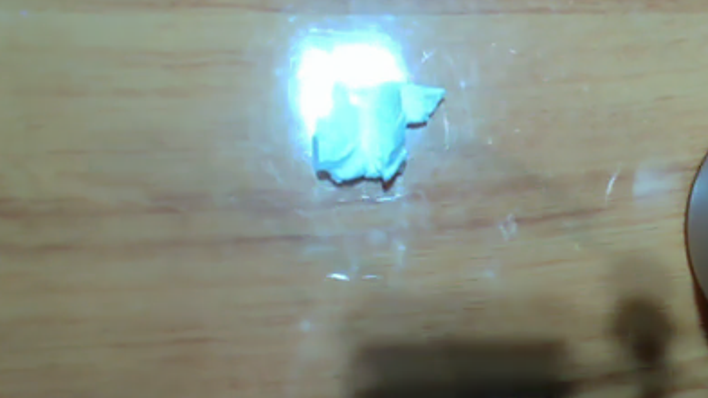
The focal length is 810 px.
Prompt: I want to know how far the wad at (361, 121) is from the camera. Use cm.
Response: 36.2 cm

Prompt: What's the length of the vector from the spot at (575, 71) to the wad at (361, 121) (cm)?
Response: 10.0 cm

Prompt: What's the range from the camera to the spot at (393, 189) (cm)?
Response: 36.8 cm

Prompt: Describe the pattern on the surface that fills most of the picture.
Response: Horizontal wood grain

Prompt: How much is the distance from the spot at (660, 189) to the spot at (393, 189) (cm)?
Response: 12.1 cm

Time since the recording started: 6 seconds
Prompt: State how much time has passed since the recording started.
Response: 6 seconds

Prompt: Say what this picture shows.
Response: A crumpled, pale blue scrap lies on a wood-grain surface beside a bright glare.

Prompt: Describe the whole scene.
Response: A crumpled, pale bluish scrap sits on a light brown wood-grain surface, next to a bright white glare. Dark, blurry shadows fall across the lower part of the view, and part of a rounded greyish object shows at the right edge.

